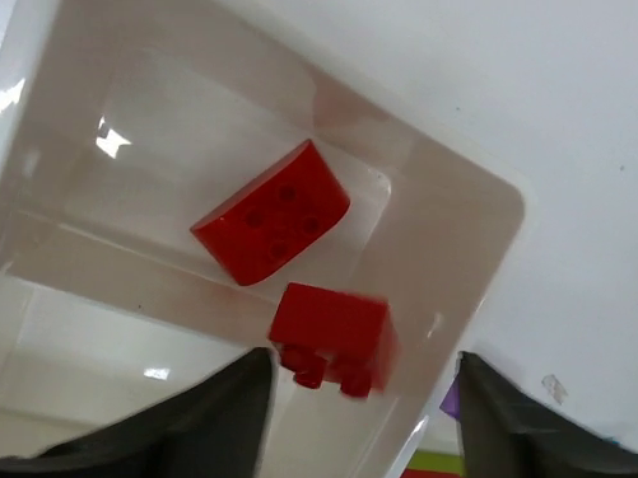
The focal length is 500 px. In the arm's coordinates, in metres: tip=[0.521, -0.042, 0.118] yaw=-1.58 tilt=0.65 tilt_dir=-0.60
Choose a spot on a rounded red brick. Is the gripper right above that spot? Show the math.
Rounded red brick: pixel (271, 212)
Spot straight below the gripper: (347, 349)
Error right in the image: about -0.013 m
Error up in the image: about 0.038 m
Image right, in the arm's axes = (cos(yaw), sin(yaw)) = (cos(-1.58), sin(-1.58)) = (-0.009, -1.000)
Image up, in the arm's axes = (-sin(yaw), cos(yaw)) = (1.000, -0.009)
Move = error right * image right + error up * image up = -0.013 * (-0.009, -1.000) + 0.038 * (1.000, -0.009) = (0.038, 0.013) m
Goal = tip + move = (0.521, -0.042) + (0.038, 0.013) = (0.559, -0.029) m
Distance to move = sqrt(0.038^2 + 0.013^2) = 0.040 m
Lined up (within 0.02 m)? 0.040 >= 0.02, so no
